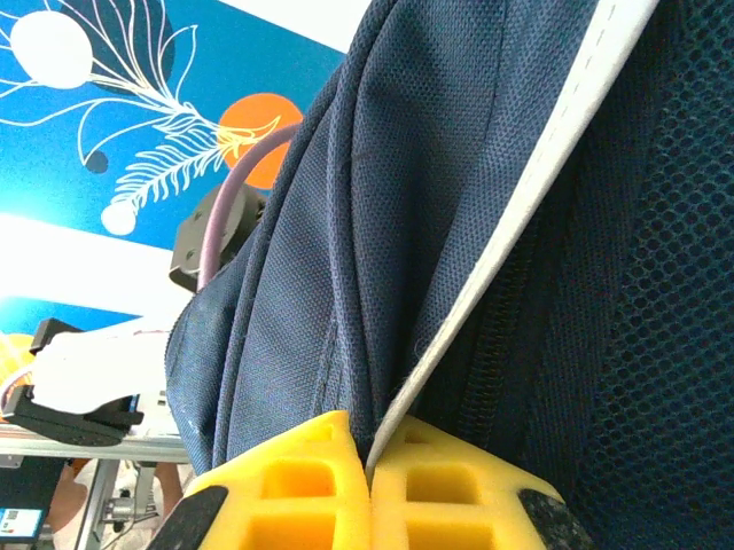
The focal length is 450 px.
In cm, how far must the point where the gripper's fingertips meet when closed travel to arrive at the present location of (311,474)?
2.5

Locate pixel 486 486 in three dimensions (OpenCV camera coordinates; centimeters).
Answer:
(1.8, 3.0, 6.3)

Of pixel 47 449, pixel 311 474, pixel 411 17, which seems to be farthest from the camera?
pixel 47 449

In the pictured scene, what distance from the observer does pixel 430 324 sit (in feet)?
0.265

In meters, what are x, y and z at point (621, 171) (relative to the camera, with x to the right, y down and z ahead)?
(0.052, -0.020, 0.089)

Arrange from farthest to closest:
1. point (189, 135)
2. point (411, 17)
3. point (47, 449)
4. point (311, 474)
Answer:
point (189, 135), point (47, 449), point (411, 17), point (311, 474)

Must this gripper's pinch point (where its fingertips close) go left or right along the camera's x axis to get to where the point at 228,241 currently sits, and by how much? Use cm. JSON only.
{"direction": "left", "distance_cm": 6.9}

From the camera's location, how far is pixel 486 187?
79 millimetres

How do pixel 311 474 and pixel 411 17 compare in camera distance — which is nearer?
pixel 311 474

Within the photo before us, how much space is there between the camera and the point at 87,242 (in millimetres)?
727

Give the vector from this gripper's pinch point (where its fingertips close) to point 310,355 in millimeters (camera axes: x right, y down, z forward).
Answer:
(-14, -15, 11)

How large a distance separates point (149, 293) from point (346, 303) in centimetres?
78.6

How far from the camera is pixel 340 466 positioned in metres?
0.068

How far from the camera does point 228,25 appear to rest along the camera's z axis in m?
0.711

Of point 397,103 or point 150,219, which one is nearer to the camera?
point 397,103

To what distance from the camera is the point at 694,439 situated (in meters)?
0.084

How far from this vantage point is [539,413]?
89 millimetres

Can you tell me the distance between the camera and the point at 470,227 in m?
0.079

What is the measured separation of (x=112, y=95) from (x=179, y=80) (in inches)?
4.01

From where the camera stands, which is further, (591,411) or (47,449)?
(47,449)

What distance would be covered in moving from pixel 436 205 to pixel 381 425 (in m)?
0.044

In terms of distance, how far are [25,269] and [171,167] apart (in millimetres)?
280

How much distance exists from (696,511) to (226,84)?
79.2 centimetres

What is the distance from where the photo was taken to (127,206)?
2.402 ft

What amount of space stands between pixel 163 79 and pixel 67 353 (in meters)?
0.503

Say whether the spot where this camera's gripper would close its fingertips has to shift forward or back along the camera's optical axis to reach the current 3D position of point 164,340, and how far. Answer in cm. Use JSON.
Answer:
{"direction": "forward", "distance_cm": 24.7}

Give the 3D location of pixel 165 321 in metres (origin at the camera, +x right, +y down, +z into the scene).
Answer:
(-0.156, 0.038, 0.353)
